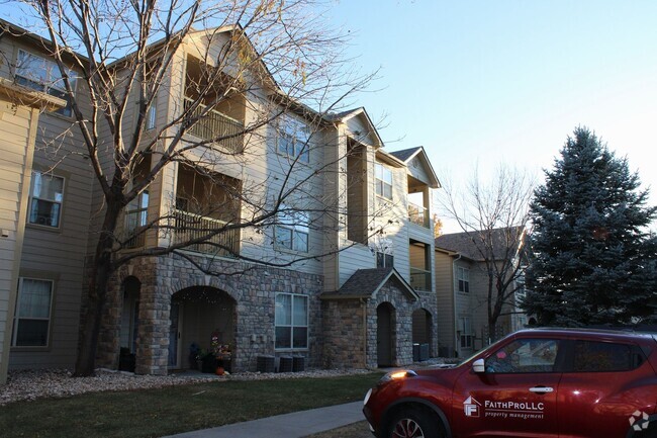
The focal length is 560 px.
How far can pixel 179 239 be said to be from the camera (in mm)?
15703

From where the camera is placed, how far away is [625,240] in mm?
17375

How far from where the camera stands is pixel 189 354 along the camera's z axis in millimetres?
17281

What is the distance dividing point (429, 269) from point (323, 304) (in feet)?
27.2

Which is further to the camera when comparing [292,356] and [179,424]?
[292,356]

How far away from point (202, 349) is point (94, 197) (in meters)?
5.72

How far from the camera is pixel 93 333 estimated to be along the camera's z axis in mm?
12875

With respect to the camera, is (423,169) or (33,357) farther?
(423,169)

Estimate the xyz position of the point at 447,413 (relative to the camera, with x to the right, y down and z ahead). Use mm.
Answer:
(1308, 2138, 6129)

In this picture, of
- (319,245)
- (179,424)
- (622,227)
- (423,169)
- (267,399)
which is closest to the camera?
(179,424)

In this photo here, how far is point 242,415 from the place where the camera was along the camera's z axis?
29.9 ft

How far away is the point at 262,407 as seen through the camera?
10016 mm

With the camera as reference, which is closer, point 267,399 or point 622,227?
point 267,399

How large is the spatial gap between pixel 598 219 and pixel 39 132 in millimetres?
16582

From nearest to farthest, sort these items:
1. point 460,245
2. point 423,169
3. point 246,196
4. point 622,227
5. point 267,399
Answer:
point 267,399 → point 246,196 → point 622,227 → point 423,169 → point 460,245

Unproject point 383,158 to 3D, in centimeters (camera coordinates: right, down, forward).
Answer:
(241, -266, 2438)

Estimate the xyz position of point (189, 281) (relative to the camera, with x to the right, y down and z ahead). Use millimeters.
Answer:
(-3876, 1748, 15516)

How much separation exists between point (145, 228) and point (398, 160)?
50.1ft

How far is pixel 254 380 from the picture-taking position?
14219 millimetres

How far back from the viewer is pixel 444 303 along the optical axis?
31.1 m

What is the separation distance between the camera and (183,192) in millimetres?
17516

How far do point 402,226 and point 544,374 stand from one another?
19451mm

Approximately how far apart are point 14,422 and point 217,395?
13.5ft
